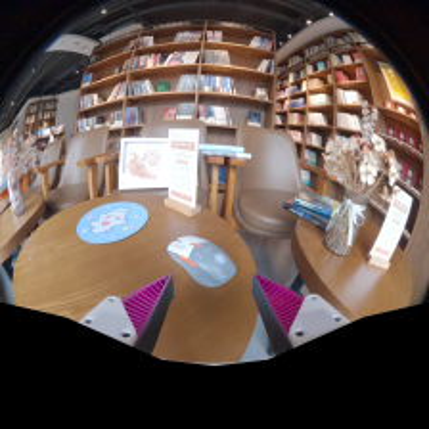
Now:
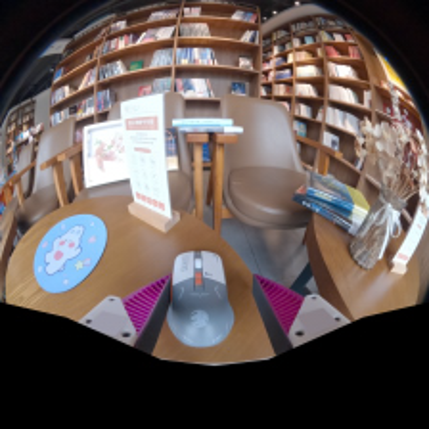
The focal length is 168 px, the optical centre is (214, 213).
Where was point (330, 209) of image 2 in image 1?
[311, 214]
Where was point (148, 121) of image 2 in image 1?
[188, 144]
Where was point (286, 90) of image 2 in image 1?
[299, 119]
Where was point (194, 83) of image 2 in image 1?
[215, 110]
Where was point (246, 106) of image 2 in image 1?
[257, 135]
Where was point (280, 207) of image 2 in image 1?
[278, 218]
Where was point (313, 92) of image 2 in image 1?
[323, 121]
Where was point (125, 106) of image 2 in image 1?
[172, 131]
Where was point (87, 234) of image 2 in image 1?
[131, 213]
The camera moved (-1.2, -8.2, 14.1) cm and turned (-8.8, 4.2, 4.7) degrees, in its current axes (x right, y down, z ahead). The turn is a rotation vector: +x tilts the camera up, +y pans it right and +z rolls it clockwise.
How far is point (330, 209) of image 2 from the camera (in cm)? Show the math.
Same point in image 1: (311, 214)
Lens distortion: too large to triangulate
Estimated depth ≈ 32.7 cm
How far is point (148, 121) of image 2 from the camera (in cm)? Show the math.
Same point in image 1: (188, 144)
Lens distortion: too large to triangulate
Estimated depth ≈ 19.3 cm
